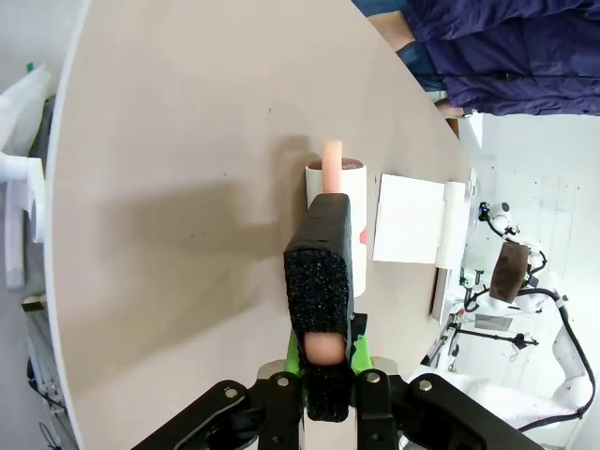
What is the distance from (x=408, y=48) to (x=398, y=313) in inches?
18.97

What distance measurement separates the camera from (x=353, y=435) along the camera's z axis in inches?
18.12

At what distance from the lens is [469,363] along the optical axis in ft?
11.309

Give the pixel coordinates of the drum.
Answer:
(358, 202)

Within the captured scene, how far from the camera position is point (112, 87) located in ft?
0.418

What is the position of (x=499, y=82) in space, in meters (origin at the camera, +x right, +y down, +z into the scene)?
(0.375, -0.277, 0.522)

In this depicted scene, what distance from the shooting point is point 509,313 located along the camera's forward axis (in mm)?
2689

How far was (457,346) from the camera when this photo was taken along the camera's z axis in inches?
106.39

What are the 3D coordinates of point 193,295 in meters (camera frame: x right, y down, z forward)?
(-0.061, 0.037, 0.185)

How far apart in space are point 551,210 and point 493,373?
198.8 centimetres

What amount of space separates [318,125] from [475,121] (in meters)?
1.312

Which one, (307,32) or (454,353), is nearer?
(307,32)

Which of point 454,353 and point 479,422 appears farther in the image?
point 454,353

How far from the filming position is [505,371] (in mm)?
3184

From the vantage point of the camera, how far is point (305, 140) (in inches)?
10.00

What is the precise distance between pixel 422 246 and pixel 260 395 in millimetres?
345

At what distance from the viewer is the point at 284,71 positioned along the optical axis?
0.729 ft

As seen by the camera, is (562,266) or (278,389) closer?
(278,389)
